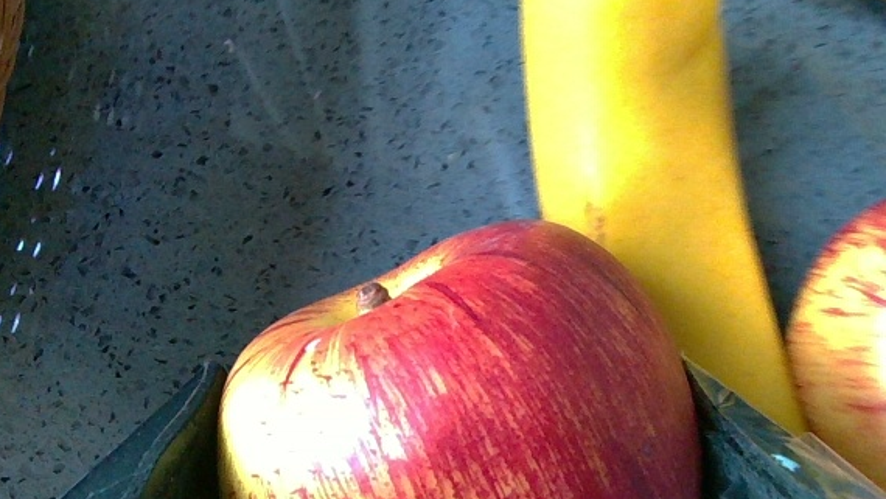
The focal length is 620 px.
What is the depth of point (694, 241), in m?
0.120
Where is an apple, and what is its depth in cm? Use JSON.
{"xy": [459, 437], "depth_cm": 6.7}
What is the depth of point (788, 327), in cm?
12.8
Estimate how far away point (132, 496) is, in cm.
6.8
